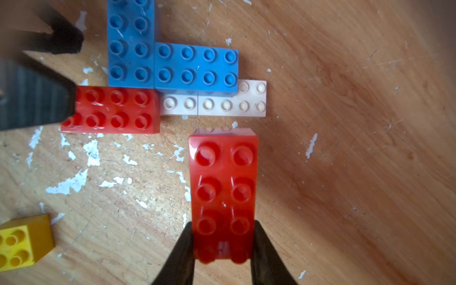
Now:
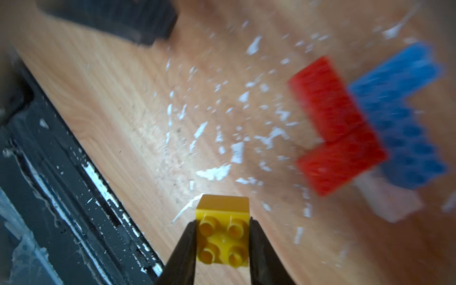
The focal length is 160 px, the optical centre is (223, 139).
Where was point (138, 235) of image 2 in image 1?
out of view
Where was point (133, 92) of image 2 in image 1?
out of view
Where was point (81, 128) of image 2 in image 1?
out of view
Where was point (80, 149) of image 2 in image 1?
out of view
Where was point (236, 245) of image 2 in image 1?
moved
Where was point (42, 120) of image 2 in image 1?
out of view
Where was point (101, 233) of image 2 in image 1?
out of view
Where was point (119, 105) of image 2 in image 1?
out of view
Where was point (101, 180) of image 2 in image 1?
out of view
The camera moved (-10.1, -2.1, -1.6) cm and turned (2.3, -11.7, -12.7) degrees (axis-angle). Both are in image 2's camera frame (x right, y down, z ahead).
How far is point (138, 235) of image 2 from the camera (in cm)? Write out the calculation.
Same point in image 1: out of view, so can't triangulate
Depth by eye ~ 20.0 cm
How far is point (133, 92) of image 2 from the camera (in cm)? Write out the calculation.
Same point in image 1: out of view, so can't triangulate
Depth by eye ~ 19.8 cm
